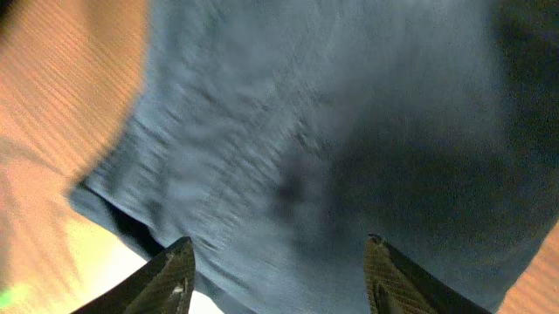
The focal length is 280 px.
What's the extra depth of the spot at pixel (42,149) beyond the spot at pixel (153,23), in millimetres?
Close to 33 mm.
Need depth of the spot at pixel (467,159) from the camera. Give it in millimetres.
The spot at pixel (467,159) sits about 166 mm away.
Find the distance between the spot at pixel (514,14) and the spot at pixel (467,159). Give it in millimetres.
They're about 84 mm apart.
